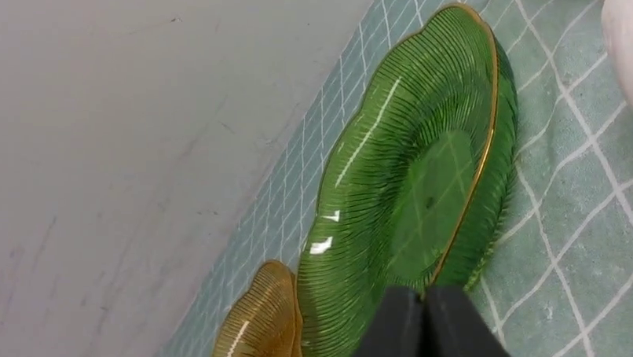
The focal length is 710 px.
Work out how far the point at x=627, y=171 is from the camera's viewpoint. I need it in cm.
30.2 cm
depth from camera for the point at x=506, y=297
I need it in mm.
356 mm
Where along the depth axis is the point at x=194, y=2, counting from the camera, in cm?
81.3 cm
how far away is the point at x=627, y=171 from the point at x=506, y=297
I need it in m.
0.093 m
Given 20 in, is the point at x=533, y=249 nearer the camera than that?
yep
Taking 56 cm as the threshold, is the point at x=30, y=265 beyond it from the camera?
yep
